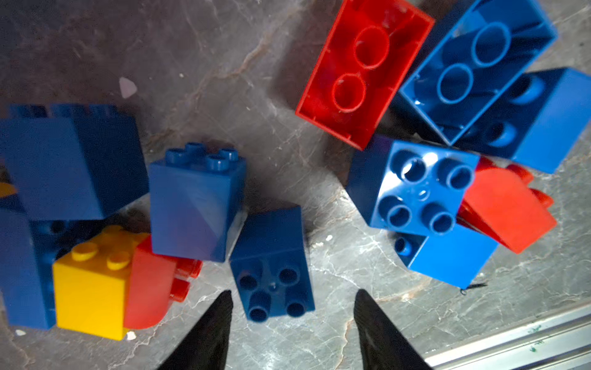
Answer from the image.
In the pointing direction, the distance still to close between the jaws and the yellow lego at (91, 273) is 0.9 centimetres.
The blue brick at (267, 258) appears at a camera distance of 8.2 centimetres.
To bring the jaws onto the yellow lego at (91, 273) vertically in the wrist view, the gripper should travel 1.0 centimetres up.
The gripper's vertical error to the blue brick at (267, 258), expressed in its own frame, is 2.6 centimetres up.
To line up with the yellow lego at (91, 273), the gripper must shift left.
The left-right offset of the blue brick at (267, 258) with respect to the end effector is 0.9 centimetres left.
